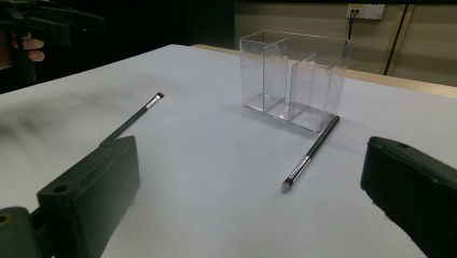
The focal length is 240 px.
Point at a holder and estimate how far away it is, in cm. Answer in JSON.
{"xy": [294, 63], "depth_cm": 26.3}
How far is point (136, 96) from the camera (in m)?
0.42
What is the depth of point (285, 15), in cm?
148.9
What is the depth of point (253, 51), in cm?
29.9
